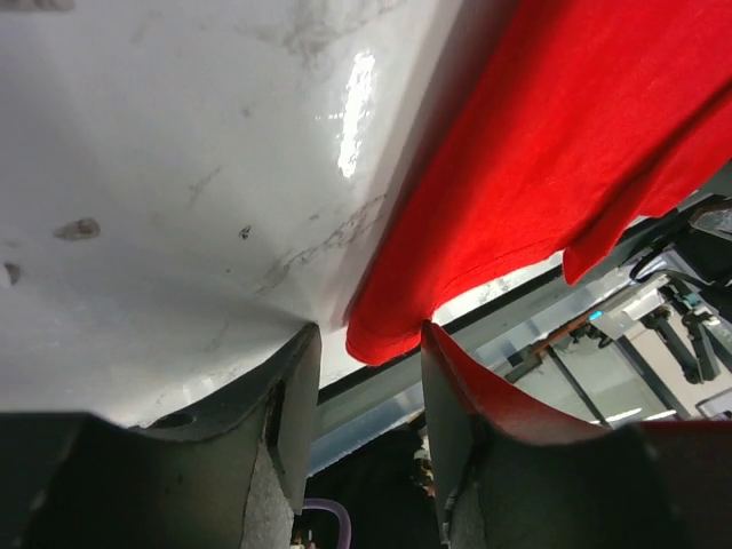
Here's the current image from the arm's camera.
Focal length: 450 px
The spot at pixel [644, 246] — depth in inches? Looking through the camera, the spot at pixel [644, 246] is about 18.4 inches away.
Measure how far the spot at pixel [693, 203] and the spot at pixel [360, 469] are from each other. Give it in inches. The spot at pixel [693, 203] and the spot at pixel [360, 469] are 32.2 inches apart.
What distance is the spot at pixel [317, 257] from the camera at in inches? From the viewpoint of this photo, the spot at pixel [317, 257] is 4.3 inches away.
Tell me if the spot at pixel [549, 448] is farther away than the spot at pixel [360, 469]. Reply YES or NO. NO
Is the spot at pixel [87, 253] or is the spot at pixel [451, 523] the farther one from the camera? When the spot at pixel [87, 253] and the spot at pixel [451, 523] are compared by camera distance, the farther is the spot at pixel [451, 523].
